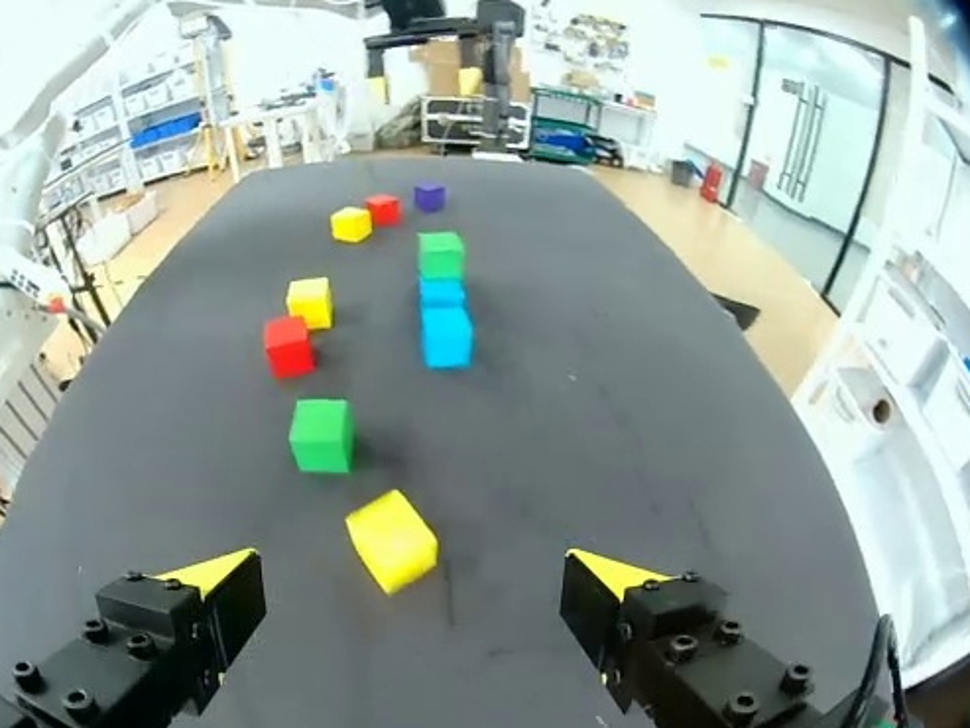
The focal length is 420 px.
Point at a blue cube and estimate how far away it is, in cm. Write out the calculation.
Position in the image: (447, 325)
Opposite edges: (447, 307), (447, 368)
Size in the image = 368 - 307 = 61 px
Physical size ≈ 4.4 cm
Depth = focal length * physical size / size in the image = 420 * 4.4 / 61 = 30.3 cm
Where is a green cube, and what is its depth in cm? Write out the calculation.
Position in the image: (321, 435)
Opposite edges: (321, 400), (321, 473)
Size in the image = 473 - 400 = 73 px
Physical size ≈ 4.1 cm
Depth = focal length * physical size / size in the image = 420 * 4.1 / 73 = 23.6 cm
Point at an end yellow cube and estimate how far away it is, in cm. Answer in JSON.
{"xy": [351, 223], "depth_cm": 42.0}
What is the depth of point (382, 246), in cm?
42.6
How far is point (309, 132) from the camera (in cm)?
220.1
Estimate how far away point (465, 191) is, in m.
0.554
